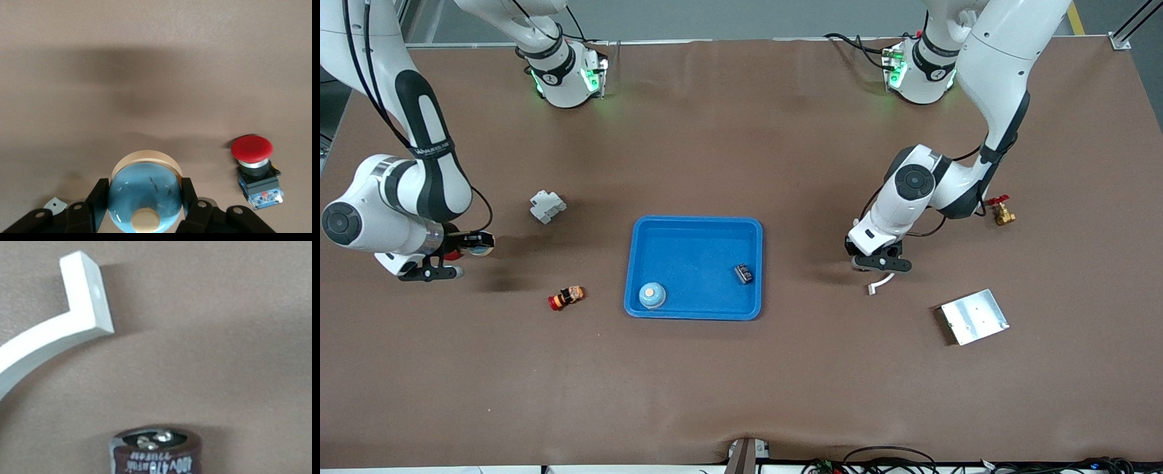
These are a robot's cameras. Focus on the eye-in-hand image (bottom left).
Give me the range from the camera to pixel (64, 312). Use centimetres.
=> 16.2
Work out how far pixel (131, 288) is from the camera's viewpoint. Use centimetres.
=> 16.0
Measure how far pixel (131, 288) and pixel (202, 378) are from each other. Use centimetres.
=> 4.2
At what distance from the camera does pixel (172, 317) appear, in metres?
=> 0.159
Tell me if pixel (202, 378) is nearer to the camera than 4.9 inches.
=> No
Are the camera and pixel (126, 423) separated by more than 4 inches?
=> Yes
